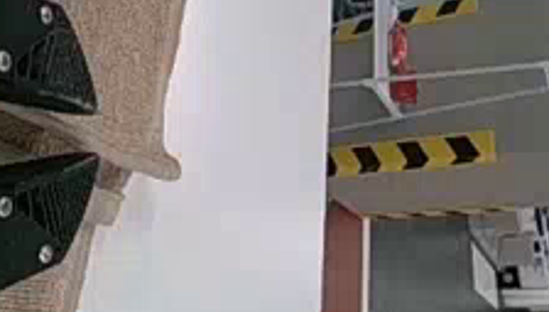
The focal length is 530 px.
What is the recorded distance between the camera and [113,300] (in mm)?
249

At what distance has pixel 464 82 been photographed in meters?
2.070

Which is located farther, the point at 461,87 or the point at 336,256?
the point at 336,256

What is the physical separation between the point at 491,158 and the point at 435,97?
0.325 m

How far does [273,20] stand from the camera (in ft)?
1.390

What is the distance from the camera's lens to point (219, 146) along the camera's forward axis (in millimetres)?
339

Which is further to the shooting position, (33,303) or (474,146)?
(474,146)

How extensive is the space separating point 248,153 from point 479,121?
1808mm

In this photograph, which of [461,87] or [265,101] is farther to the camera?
[461,87]

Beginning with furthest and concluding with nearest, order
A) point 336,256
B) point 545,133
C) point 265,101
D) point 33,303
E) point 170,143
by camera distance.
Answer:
point 336,256
point 545,133
point 265,101
point 170,143
point 33,303

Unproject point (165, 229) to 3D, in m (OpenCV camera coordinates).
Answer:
(-0.058, 0.039, 0.285)

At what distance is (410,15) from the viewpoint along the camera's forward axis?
7.537ft

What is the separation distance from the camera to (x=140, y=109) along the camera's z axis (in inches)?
10.08

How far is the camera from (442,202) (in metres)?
2.541

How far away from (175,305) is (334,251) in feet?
8.010

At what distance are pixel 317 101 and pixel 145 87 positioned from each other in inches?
9.40

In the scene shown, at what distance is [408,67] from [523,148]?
0.510 m

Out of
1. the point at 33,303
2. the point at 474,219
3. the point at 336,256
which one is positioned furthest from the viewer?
the point at 474,219

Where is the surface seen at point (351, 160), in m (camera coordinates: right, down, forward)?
(0.320, 0.019, 2.212)

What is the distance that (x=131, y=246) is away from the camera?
263 mm

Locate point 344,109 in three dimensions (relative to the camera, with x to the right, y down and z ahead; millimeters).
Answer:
(295, -198, 2244)

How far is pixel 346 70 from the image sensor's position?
2349 mm

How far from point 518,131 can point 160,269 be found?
1.892 m
